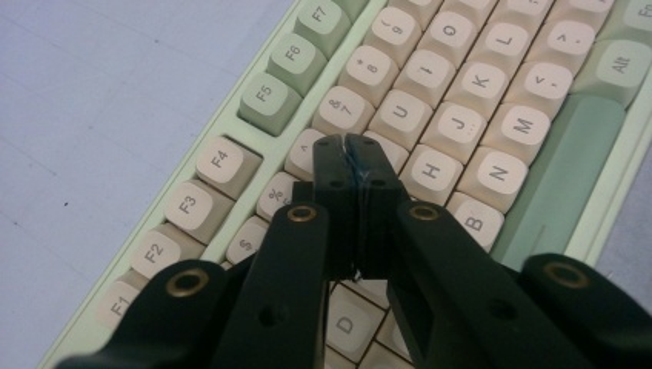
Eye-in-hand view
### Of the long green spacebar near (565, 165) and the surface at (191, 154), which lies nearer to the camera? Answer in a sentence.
Looking at the long green spacebar near (565, 165) and the surface at (191, 154), what sits nearer the lens is the long green spacebar near (565, 165).

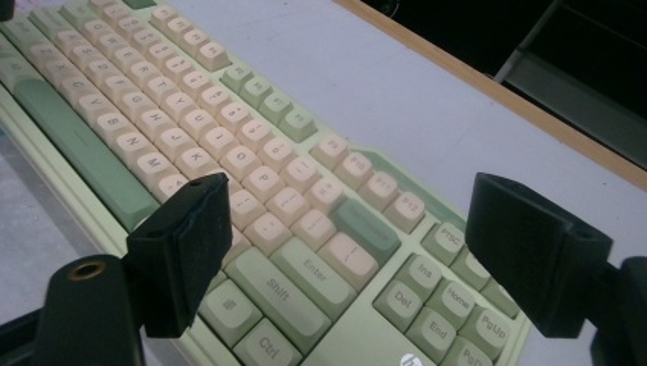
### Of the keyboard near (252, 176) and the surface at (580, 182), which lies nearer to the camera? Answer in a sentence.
Looking at the keyboard near (252, 176) and the surface at (580, 182), what sits nearer the lens is the keyboard near (252, 176).

